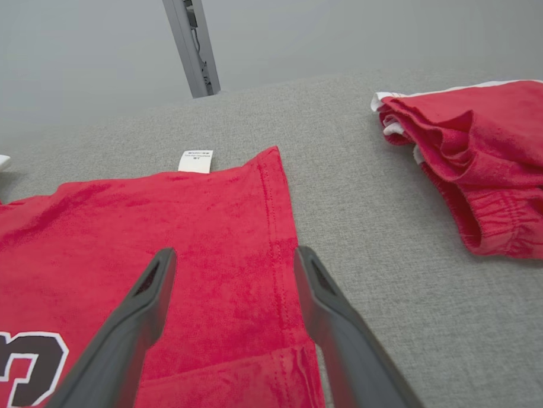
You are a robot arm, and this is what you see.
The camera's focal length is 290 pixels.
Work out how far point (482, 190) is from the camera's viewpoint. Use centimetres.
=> approx. 16.2 cm
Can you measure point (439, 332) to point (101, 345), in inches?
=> approx. 6.1 in
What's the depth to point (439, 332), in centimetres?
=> approx. 15.4 cm
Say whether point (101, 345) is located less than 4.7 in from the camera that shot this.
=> yes
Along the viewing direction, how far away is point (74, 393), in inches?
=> approx. 2.0 in
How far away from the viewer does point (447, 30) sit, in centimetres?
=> approx. 58.0 cm
